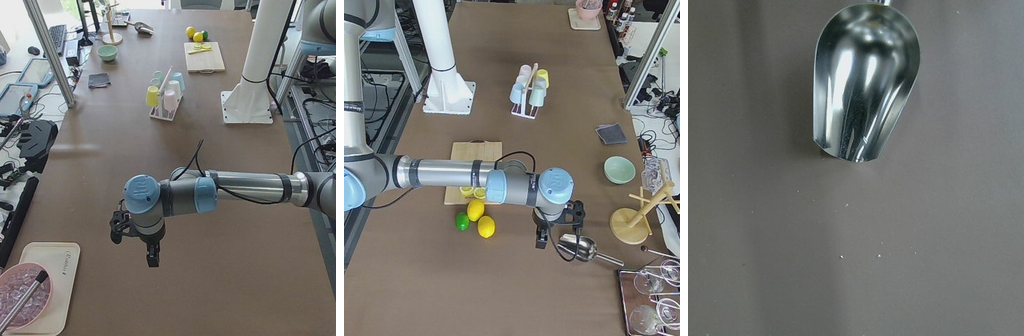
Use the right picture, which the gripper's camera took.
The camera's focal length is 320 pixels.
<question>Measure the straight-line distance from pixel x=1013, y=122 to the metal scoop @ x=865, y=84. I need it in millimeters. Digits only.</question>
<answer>156</answer>
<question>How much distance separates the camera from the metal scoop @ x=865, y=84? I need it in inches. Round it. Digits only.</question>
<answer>12</answer>
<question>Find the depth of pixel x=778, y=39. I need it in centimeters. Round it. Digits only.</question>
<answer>34</answer>
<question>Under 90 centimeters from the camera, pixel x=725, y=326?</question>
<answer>Yes.</answer>
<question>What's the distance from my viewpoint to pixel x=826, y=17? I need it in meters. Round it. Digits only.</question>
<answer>0.34</answer>
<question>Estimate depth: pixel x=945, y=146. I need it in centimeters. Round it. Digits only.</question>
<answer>33</answer>
